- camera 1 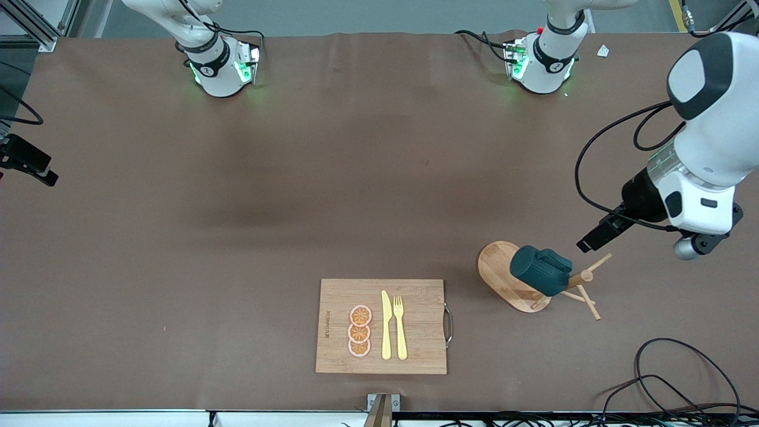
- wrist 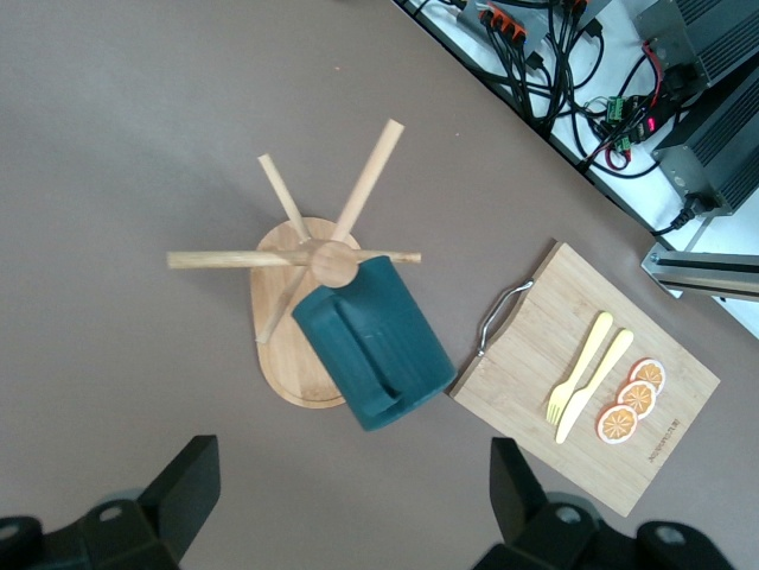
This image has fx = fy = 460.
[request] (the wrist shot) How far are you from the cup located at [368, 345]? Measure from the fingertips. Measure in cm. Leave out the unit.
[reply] 12.0
